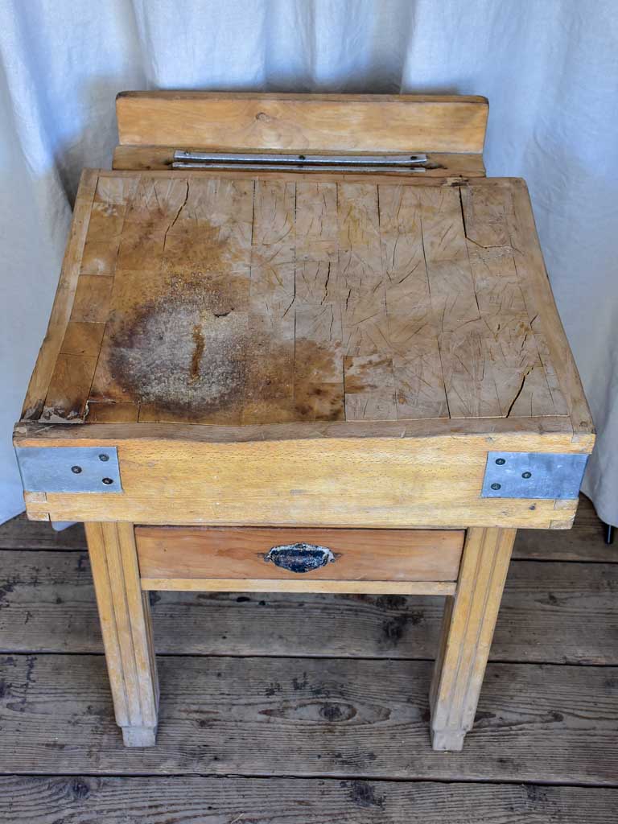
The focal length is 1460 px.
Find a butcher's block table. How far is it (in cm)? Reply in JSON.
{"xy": [302, 369], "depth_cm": 180.4}
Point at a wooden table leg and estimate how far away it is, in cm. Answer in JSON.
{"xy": [125, 630], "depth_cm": 206.4}
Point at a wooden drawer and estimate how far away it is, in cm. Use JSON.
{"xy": [296, 558], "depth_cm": 193.6}
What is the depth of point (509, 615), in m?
2.457
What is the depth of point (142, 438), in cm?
172.3
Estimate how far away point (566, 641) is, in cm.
241.5
